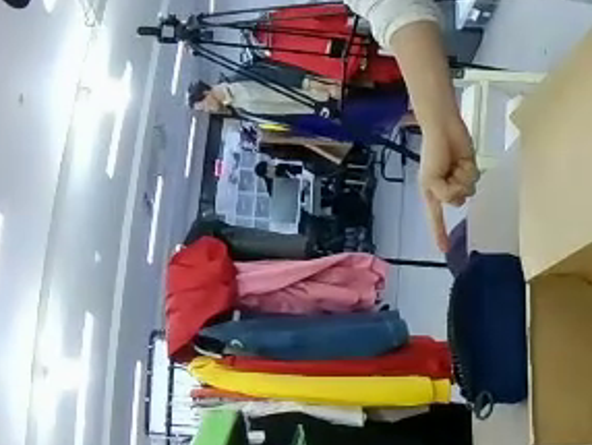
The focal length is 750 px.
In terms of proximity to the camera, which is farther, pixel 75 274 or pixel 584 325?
pixel 75 274

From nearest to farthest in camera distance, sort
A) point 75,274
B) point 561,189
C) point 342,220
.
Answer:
point 561,189
point 75,274
point 342,220

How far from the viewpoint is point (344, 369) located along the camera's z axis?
215.3cm

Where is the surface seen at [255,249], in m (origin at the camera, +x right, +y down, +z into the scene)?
(-0.131, 0.086, 2.408)

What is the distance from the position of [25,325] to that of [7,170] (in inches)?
36.97

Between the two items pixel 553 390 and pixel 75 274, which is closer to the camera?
pixel 553 390

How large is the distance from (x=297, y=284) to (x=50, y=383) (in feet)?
9.575

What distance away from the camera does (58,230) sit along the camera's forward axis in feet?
15.684

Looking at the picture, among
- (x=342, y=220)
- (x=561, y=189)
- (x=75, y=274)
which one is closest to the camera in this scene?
(x=561, y=189)

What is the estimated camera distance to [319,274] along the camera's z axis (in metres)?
2.365

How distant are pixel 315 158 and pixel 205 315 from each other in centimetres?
367.4

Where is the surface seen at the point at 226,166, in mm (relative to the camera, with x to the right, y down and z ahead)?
(-558, -439, 5964)

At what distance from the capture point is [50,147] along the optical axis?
4.451 meters

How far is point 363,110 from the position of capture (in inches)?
171.98

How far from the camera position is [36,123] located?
415.1cm

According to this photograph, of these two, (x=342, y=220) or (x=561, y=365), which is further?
(x=342, y=220)

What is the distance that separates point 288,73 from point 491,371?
11.774ft

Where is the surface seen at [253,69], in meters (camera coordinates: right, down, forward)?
(-0.270, -0.916, 4.472)

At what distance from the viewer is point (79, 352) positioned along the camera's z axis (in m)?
5.327

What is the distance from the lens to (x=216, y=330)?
223.3cm

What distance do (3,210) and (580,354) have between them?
3.512 meters

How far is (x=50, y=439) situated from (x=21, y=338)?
916 mm

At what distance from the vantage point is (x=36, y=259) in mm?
4330
